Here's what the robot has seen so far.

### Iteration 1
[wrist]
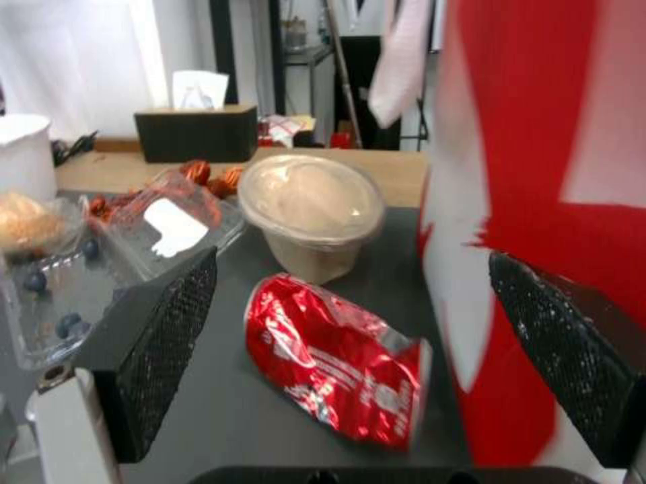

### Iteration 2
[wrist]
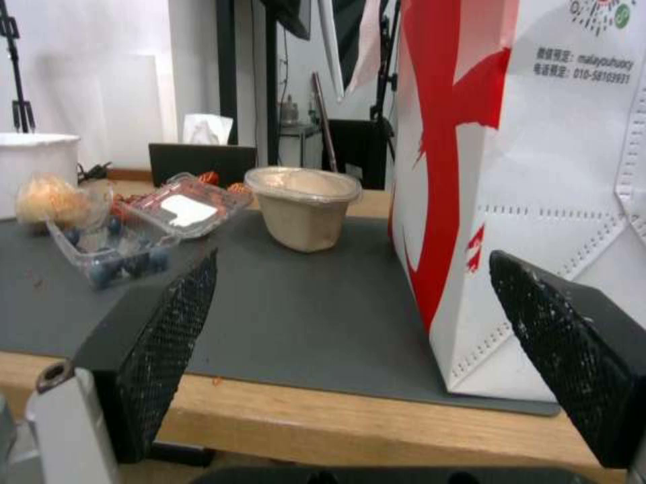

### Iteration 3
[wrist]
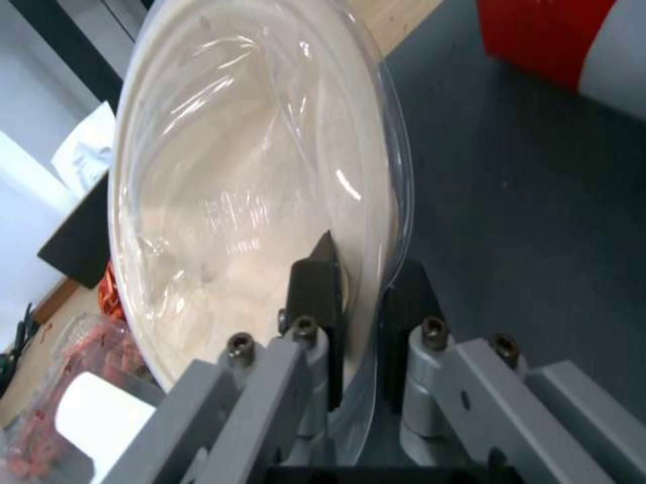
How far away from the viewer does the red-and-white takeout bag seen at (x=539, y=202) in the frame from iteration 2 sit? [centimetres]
18.3
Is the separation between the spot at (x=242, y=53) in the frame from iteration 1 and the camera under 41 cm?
No
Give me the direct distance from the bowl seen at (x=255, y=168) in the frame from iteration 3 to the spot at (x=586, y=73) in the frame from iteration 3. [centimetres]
15.6
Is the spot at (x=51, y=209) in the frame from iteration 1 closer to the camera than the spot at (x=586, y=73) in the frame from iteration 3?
No
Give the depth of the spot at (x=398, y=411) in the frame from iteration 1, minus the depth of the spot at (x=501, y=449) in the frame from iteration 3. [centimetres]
13.5
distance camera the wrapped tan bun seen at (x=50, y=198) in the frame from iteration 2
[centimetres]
45.3
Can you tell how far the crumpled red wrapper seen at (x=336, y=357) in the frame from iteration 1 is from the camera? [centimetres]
22.7
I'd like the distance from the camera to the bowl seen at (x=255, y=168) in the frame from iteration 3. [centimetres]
16.4
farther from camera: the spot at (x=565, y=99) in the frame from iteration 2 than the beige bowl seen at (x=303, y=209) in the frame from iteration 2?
No
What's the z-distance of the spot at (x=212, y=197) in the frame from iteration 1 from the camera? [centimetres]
44.6
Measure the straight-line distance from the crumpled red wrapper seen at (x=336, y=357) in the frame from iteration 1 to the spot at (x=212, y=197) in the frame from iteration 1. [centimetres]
29.2
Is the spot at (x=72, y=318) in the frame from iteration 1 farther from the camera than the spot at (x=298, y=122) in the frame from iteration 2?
No
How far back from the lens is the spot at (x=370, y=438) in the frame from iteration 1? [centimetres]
20.8
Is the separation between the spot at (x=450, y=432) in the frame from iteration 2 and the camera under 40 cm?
Yes
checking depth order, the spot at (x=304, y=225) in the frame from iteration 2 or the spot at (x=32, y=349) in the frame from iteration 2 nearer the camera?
spot at (x=32, y=349) in the frame from iteration 2
